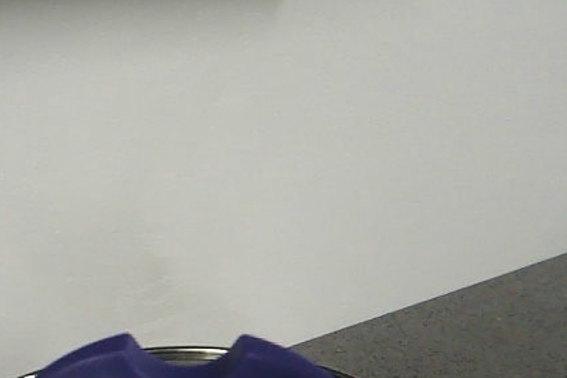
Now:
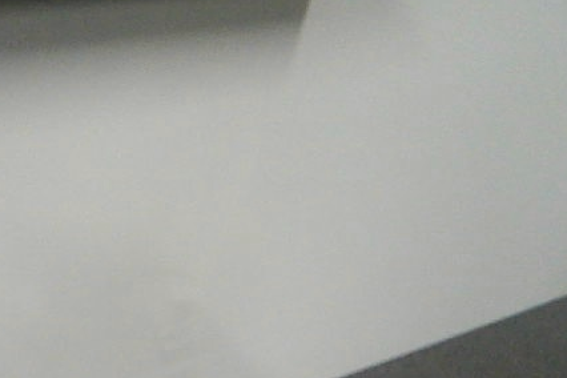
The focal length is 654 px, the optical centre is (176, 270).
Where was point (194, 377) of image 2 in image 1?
[178, 333]
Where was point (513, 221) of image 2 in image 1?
[501, 180]
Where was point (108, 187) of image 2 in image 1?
[89, 134]
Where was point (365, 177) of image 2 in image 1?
[353, 131]
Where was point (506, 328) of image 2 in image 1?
[491, 288]
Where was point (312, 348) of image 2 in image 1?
[297, 305]
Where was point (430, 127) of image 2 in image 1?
[420, 80]
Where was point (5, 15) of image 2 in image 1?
out of view
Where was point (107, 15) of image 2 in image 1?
out of view
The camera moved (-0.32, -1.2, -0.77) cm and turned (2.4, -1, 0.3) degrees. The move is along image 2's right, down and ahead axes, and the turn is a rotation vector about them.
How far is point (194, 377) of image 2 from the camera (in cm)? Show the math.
Match in image 1: (178, 333)
Lens distortion: small
Without the rotation = (178, 333) rotated by (-2.4, 1, -0.3) degrees = (190, 361)
Parallax in y = 361 − 377 = -16 px
Pixels from centre = 361 − 270 = 91 px
Depth = (focal length × move down − pixels from centre × move ahead) / parallax = (654 × (-1.2) − 91 × (-0.77)) / (-16) = (-784.8 − (-70.07)) / (-16) = -714.73 / (-16) = 44.7 cm
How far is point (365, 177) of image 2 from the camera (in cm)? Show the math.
Match in image 1: (353, 131)
Lens distortion: small
Without the rotation = (353, 131) rotated by (-2.4, 1, -0.3) degrees = (363, 158)
Parallax in y = 158 − 177 = -19 px
Pixels from centre = 158 − 270 = -112 px
Depth = (focal length × move down − pixels from centre × move ahead) / parallax = (654 × (-1.2) − (-112) × (-0.77)) / (-19) = (-784.8 − 86.24) / (-19) = -871.04 / (-19) = 45.8 cm
